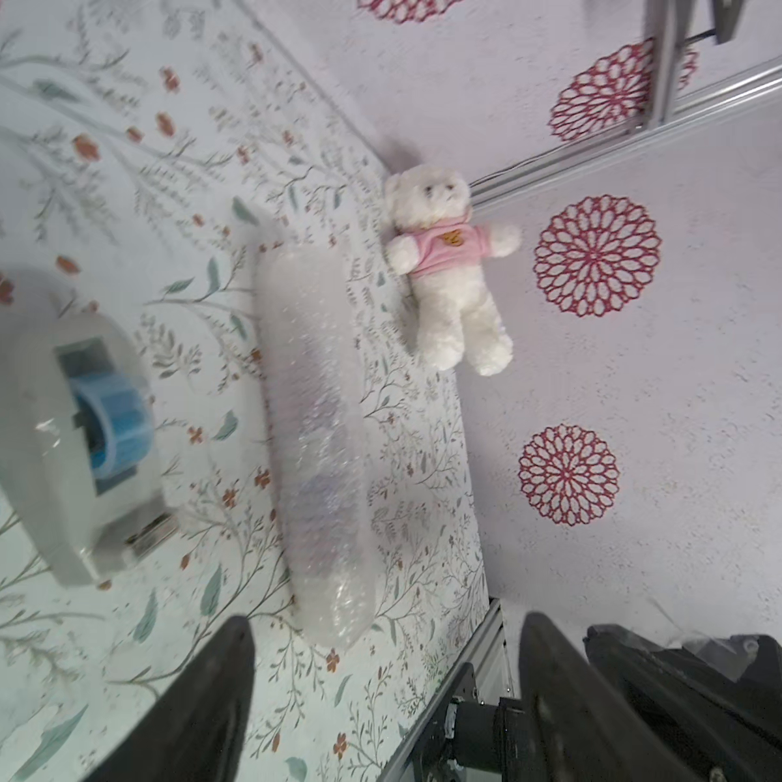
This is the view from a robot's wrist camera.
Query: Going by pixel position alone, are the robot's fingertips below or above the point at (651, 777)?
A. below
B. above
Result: B
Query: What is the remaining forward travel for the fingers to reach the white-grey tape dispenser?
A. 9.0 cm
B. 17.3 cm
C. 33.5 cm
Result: A
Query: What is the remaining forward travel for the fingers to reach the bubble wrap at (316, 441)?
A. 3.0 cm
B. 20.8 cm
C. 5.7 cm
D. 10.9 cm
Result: B
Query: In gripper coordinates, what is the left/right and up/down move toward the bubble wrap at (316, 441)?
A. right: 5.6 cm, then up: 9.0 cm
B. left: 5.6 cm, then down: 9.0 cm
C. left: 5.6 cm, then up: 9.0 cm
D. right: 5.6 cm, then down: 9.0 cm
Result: B
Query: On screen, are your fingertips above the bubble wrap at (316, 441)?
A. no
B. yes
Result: A
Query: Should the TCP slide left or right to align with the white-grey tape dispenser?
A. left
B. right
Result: A
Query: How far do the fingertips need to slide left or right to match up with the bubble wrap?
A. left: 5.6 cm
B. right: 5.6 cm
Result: A
